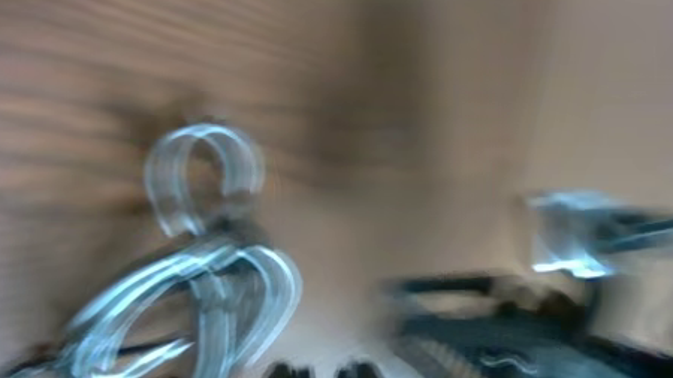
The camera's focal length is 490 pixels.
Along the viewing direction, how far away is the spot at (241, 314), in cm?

I'd say 28.9cm.

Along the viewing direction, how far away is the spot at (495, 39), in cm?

I'd say 55.8cm.

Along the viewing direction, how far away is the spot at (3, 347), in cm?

I'd say 18.1cm.

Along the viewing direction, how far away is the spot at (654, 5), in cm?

I'd say 78.5cm.

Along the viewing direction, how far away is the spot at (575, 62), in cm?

I'd say 85.1cm.

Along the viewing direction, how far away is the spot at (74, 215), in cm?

I'd say 19.6cm.

